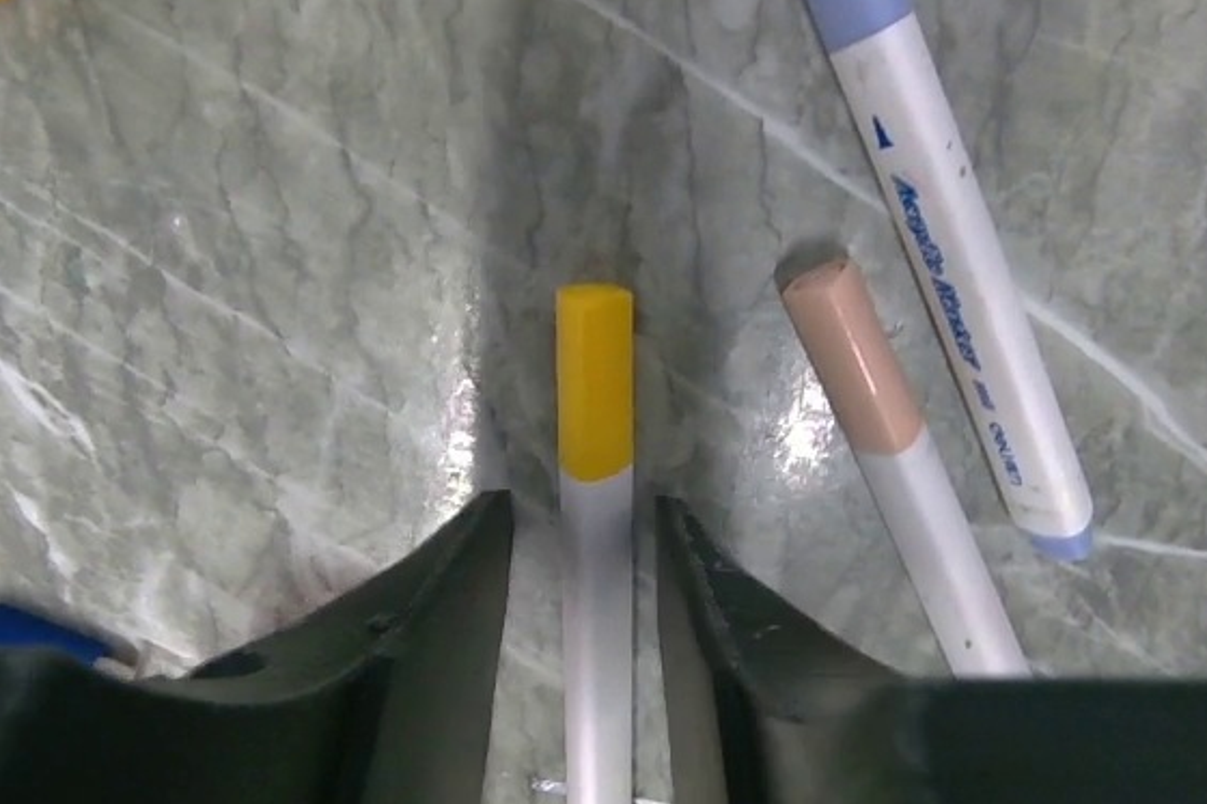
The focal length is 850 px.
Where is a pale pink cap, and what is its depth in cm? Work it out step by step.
Position in the image: (826, 300)
Opposite edges: (814, 270), (896, 453)
Size in pixels = sqrt((896 - 814)^2 + (453 - 270)^2) = 201 px
Actual size ≈ 3.3 cm
Distance from the camera = focal length * actual size / size in pixels = 850 * 3.3 / 201 = 14.0 cm
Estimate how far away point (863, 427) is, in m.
0.139
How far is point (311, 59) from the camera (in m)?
0.127
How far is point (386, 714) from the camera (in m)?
0.074
